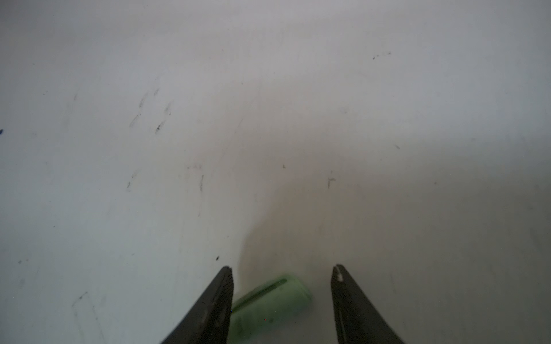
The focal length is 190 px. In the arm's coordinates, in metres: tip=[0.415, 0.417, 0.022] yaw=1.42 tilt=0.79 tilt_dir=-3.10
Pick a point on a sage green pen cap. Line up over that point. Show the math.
Sage green pen cap: at (267, 306)
Spot straight below the gripper: (283, 275)
Gap right in the picture ≈ -0.007 m
Gap up in the picture ≈ -0.013 m
Picture right, in the arm's axes = (cos(yaw), sin(yaw)) = (cos(1.42), sin(1.42)) = (0.150, 0.989)
Picture up, in the arm's axes = (-sin(yaw), cos(yaw)) = (-0.989, 0.150)
Move = gap right * picture right + gap up * picture up = -0.007 * (0.150, 0.989) + (-0.013) * (-0.989, 0.150) = (0.012, -0.009) m
Target = tip + move = (0.415, 0.417) + (0.012, -0.009) = (0.427, 0.408) m
Length of the move = sqrt(0.012^2 + (-0.009)^2) = 0.015 m
Lined up already (within 0.02 m)? 0.015 < 0.02, so yes
